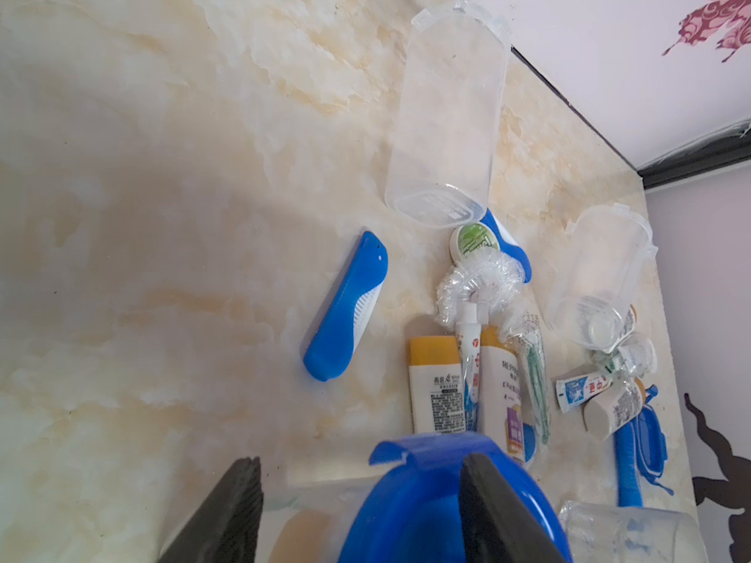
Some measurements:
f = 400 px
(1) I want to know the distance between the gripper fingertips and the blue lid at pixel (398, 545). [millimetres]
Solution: approx. 17 mm
